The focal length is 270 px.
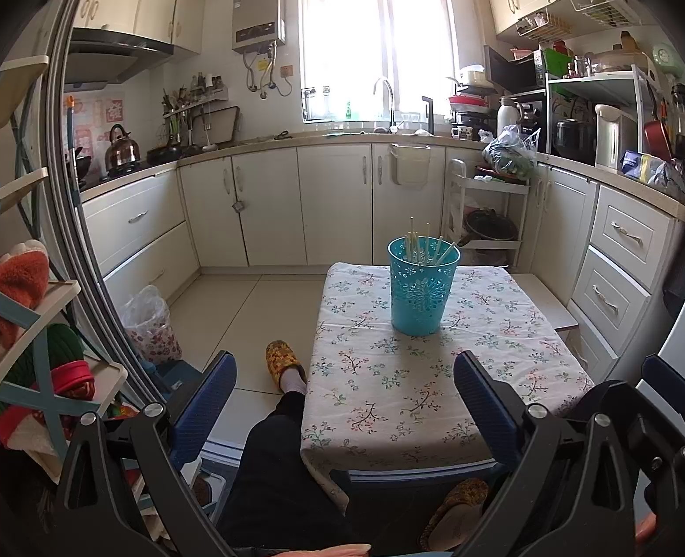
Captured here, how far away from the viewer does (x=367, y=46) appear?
137.6 cm

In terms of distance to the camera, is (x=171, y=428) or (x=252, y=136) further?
(x=252, y=136)

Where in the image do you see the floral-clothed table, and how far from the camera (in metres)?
[433, 387], 0.385 metres

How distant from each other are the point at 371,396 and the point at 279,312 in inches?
38.60

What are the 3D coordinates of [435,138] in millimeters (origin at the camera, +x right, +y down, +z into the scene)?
(455, -687, 1141)

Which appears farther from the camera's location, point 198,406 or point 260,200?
point 260,200

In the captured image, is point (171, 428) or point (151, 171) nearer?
point (171, 428)

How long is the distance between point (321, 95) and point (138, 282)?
5.354 ft

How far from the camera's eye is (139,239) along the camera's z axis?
1047mm

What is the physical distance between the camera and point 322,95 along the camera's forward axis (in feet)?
5.143

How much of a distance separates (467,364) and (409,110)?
77.15 inches

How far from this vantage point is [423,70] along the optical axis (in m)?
1.426

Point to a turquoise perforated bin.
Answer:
(423, 291)

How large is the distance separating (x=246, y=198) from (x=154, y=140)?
3.713 ft

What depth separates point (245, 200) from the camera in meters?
1.377

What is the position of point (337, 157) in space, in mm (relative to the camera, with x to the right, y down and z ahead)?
(-26, -593, 1239)

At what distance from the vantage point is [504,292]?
0.599 metres

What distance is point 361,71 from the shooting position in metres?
1.471

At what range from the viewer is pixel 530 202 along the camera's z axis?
993mm
